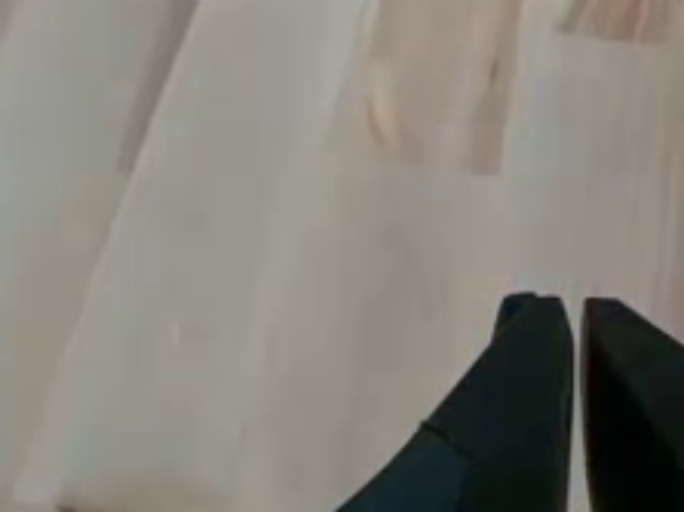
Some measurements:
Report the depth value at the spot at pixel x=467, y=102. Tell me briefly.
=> I'd say 0.252 metres.
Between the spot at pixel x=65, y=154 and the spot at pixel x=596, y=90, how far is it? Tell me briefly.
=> roughly 0.133 metres
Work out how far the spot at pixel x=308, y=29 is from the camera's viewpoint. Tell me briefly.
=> 0.267 metres or so.
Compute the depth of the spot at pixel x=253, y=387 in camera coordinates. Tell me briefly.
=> Somewhere near 0.220 metres.
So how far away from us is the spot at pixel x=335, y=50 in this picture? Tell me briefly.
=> Close to 0.263 metres.
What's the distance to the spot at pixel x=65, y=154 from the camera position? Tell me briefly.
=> 0.253 metres from the camera.
